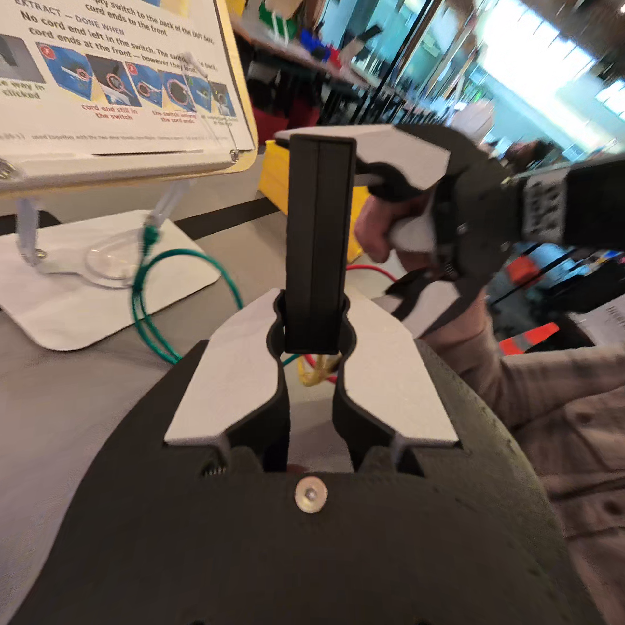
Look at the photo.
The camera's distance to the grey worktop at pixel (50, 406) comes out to 23.6 cm.
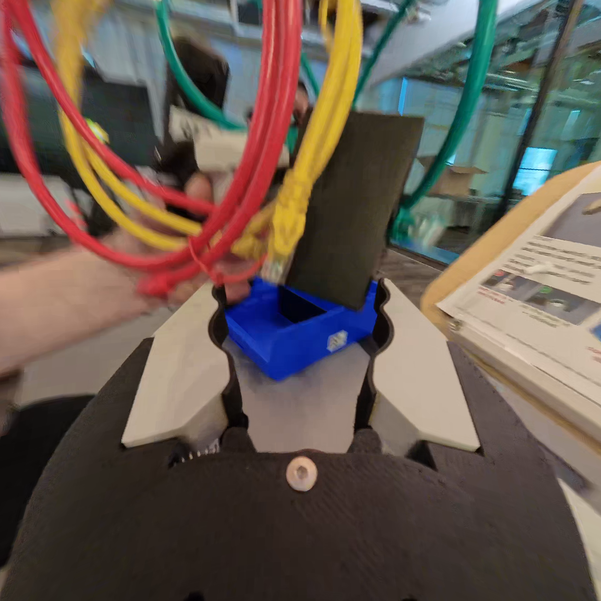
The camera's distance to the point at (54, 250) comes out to 330.8 cm.
